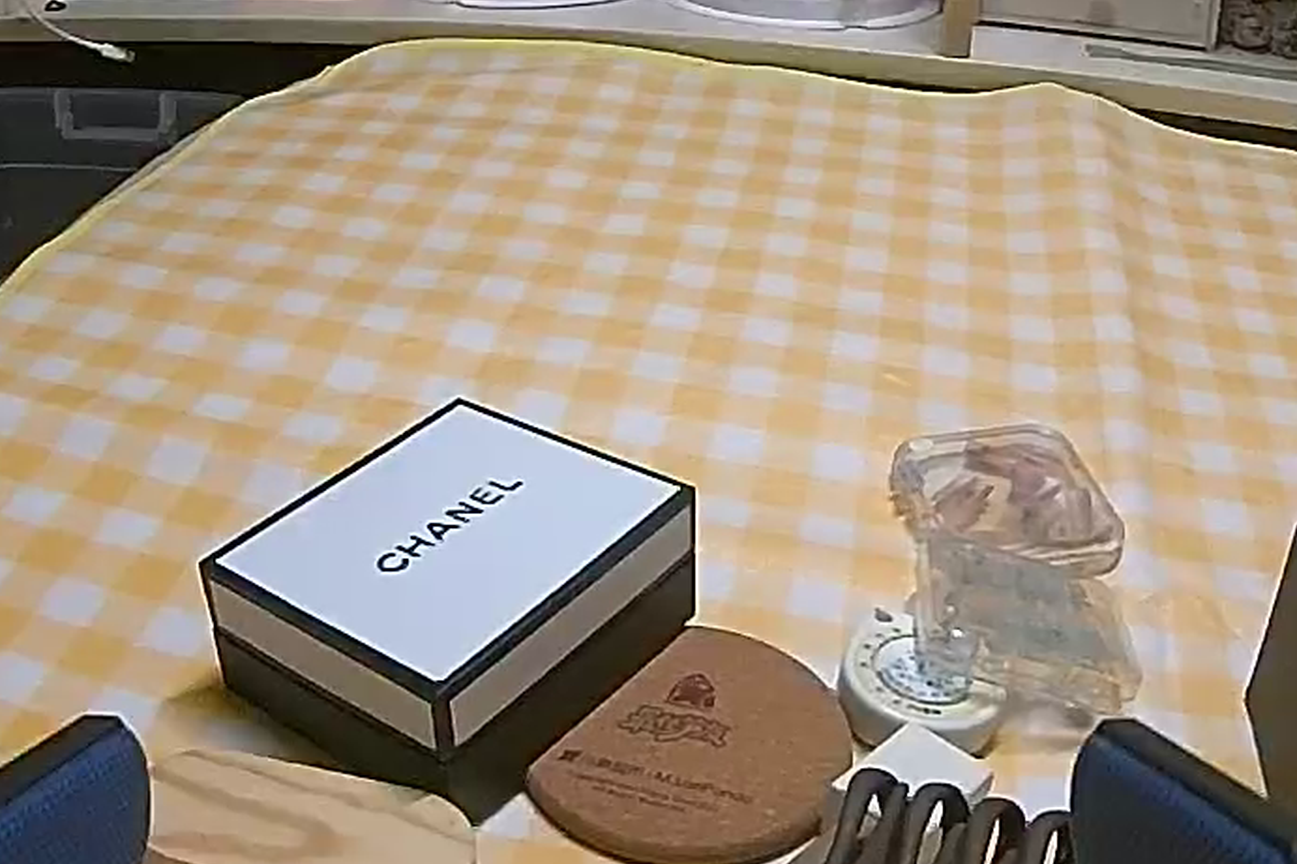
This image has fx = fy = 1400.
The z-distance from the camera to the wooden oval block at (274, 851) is 332 mm.
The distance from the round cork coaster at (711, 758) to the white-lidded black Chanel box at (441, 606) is 90 mm.
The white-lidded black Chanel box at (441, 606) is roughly 124 mm across.
